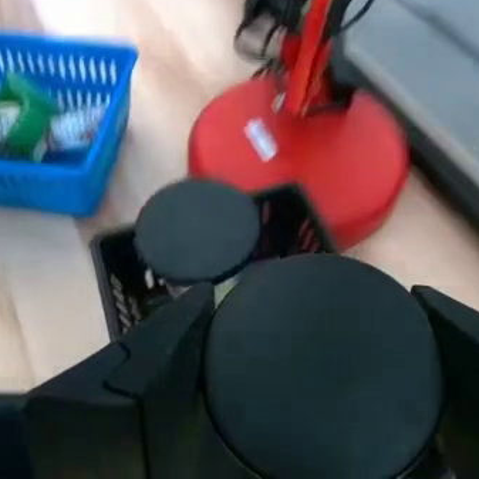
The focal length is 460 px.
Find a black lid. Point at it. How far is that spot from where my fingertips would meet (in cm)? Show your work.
Where the fingertips would meet: pixel (314, 305), depth ≈ 10.9 cm
Black lid: pixel (320, 354), depth ≈ 8.6 cm
Ahead = object depth - fingertip depth = 8.6 - 10.9 = -2.3 cm
Right of the fingertips ≈ -0.1 cm
Down from the fingertips ≈ 0.5 cm
Total distance = √(ahead² + right² + down²) = √((-2.3)² + (-0.1)² + 0.5²) = 2.4 cm
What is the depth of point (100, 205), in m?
0.297
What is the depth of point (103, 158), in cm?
26.9
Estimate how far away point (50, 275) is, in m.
0.266
